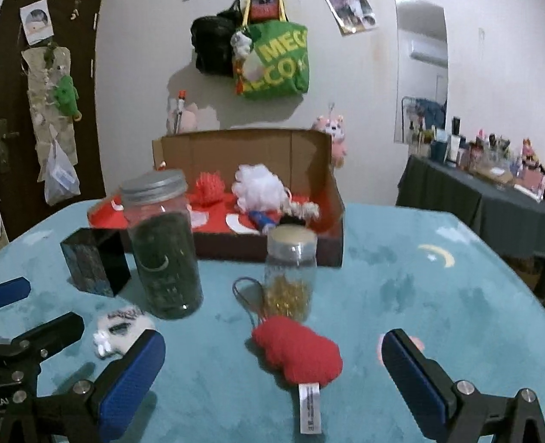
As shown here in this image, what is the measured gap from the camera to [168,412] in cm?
13.1

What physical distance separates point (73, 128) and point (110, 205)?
48.92 inches

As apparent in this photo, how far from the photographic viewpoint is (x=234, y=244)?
0.29 metres

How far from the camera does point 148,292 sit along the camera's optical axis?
209 mm

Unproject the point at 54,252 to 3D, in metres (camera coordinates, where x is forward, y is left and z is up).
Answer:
(0.328, 0.364, -0.038)

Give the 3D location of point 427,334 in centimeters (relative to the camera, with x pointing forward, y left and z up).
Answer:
(19.4, -14.3, -9.8)

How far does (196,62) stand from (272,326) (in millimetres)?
1262

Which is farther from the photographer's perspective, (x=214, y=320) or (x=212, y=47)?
(x=212, y=47)

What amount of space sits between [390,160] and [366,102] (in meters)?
0.32

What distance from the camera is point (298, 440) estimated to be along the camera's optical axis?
11.7 cm

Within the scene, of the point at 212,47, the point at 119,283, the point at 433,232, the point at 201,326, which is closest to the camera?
the point at 201,326

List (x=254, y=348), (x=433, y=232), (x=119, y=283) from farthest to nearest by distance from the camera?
(x=433, y=232)
(x=119, y=283)
(x=254, y=348)

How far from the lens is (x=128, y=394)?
0.210ft

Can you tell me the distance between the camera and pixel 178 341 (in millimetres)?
194

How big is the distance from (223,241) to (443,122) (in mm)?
1348

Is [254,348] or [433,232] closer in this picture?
[254,348]

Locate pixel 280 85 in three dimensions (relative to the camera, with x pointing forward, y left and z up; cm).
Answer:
(104.1, -3.5, 59.7)

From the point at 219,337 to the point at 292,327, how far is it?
2.59 inches

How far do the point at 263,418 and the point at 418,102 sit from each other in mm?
1408

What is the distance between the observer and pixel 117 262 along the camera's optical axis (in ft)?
0.82

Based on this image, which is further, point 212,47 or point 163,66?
point 163,66

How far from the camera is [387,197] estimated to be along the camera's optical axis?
130.3cm

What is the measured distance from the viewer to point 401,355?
8.1 cm
